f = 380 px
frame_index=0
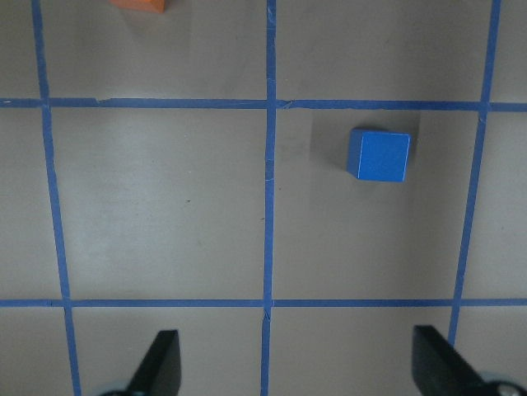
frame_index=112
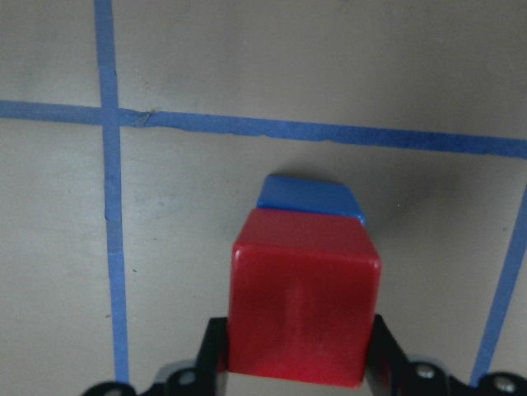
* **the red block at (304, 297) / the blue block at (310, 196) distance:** 7 centimetres
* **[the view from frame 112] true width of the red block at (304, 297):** 5 centimetres
